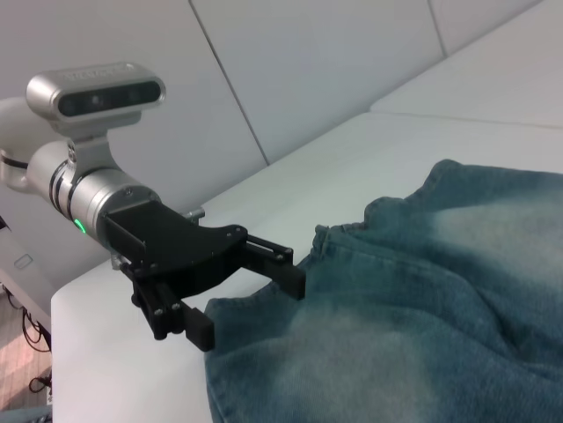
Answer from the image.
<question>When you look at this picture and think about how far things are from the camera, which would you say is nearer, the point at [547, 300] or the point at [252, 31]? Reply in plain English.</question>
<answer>The point at [547, 300], by the look of it.</answer>
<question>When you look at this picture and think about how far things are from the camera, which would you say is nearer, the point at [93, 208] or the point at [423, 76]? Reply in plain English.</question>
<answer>The point at [93, 208], by the look of it.</answer>
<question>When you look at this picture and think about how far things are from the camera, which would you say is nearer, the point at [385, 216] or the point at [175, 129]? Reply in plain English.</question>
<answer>The point at [385, 216], by the look of it.</answer>
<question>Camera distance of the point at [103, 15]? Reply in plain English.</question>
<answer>Looks like 0.74m.</answer>
